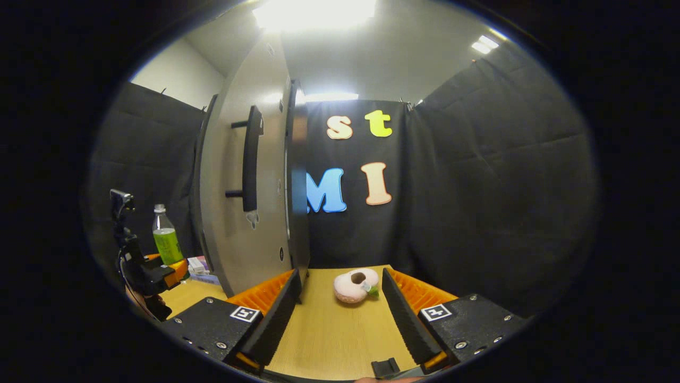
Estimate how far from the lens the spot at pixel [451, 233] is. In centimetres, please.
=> Depth: 66.2cm.
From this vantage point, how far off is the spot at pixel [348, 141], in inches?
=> About 42.4in.
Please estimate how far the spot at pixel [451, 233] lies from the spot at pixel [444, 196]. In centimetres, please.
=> It comes to 21.0cm.
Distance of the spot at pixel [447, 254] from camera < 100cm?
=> yep
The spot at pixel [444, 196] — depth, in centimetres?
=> Approximately 73.3cm.
